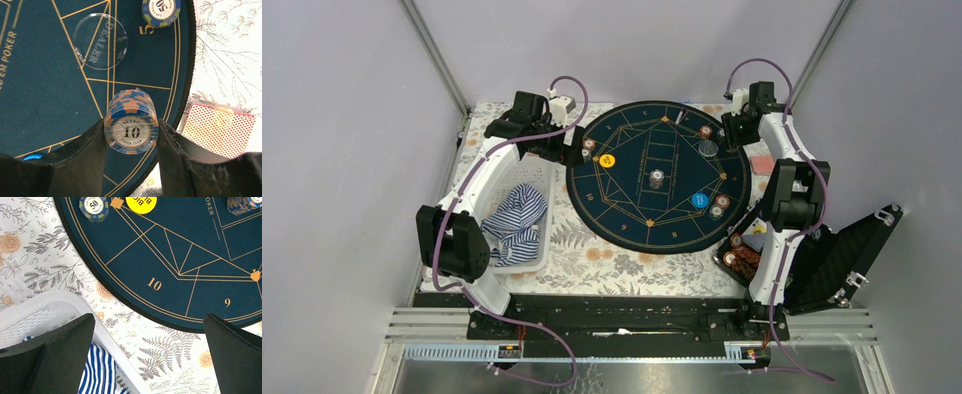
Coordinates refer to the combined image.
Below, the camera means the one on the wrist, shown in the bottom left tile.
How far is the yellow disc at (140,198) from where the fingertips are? 22.8 centimetres
